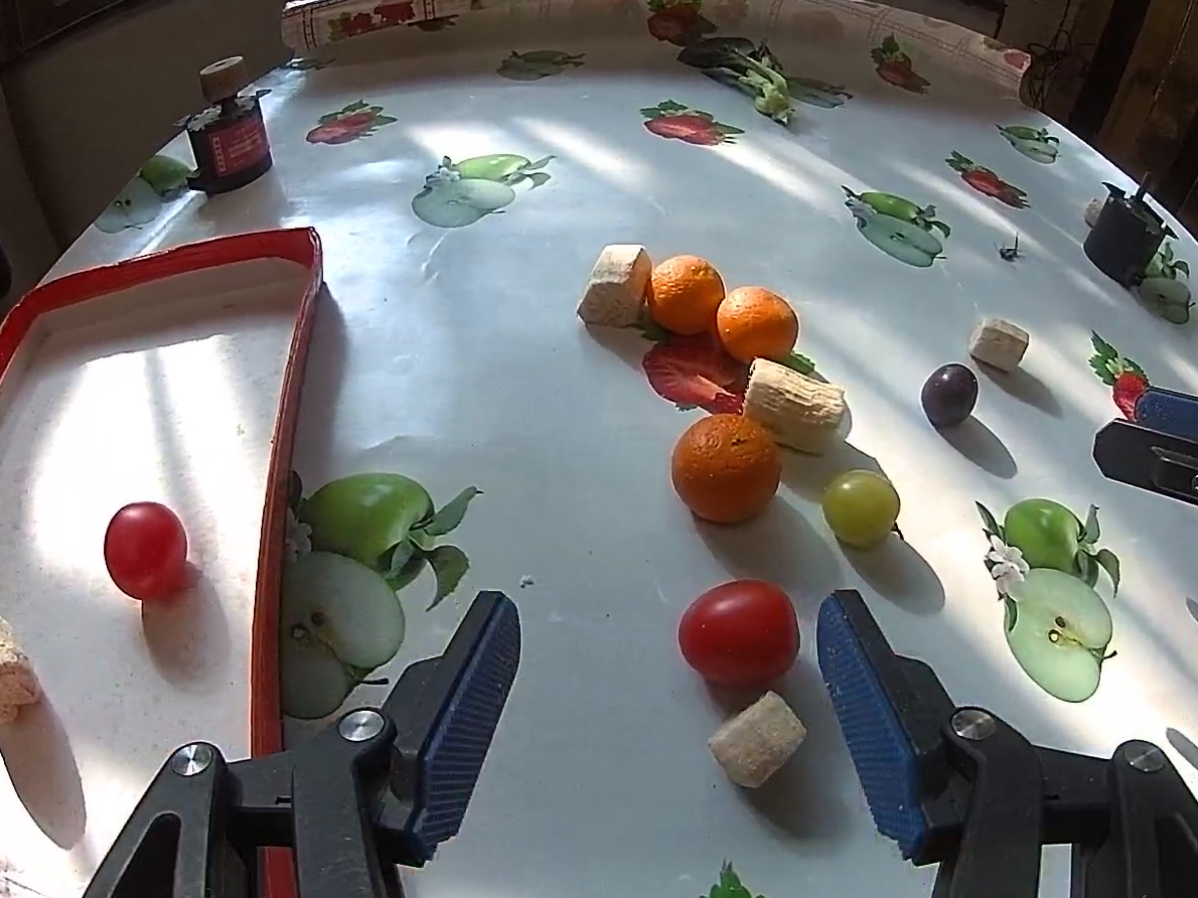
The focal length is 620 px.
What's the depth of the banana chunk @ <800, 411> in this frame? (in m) 0.222 m
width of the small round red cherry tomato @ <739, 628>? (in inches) 1.3 in
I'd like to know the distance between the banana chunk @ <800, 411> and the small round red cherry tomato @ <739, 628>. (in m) 0.090 m
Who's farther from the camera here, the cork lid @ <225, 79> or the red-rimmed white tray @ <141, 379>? the cork lid
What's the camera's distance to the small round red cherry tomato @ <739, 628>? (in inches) 6.4 in
